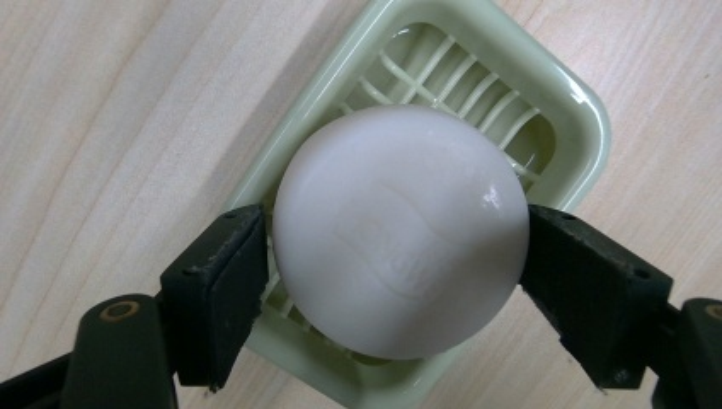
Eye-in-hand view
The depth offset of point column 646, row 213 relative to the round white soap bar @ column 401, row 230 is 7 cm.
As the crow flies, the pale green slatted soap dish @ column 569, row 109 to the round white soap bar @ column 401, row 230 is 7 cm.
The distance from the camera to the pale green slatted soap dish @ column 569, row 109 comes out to 11 cm.
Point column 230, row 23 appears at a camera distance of 12 cm.
